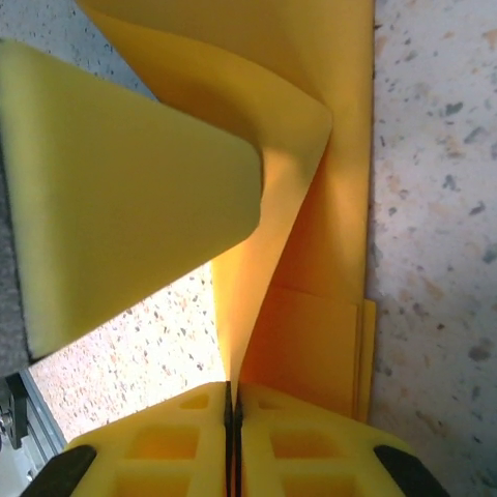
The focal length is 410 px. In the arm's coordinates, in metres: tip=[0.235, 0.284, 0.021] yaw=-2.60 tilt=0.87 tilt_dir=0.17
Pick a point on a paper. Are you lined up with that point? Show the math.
Paper: pixel (309, 342)
Spot straight below the gripper: (278, 381)
Offset right in the picture: about 0.013 m
Offset up in the picture: about 0.016 m
Picture right, in the arm's axes = (cos(yaw), sin(yaw)) = (cos(-2.60), sin(-2.60)) = (-0.857, -0.516)
Picture up, in the arm's axes = (-sin(yaw), cos(yaw)) = (0.516, -0.857)
Move = offset right * picture right + offset up * picture up = 0.013 * (-0.857, -0.516) + 0.016 * (0.516, -0.857) = (-0.003, -0.020) m
New position = tip + move = (0.235, 0.284) + (-0.003, -0.020) = (0.232, 0.264) m
Distance to move = sqrt((-0.003)^2 + (-0.020)^2) = 0.02022 m
Lined up (within 0.02 m)? 0.02022 >= 0.02, so no
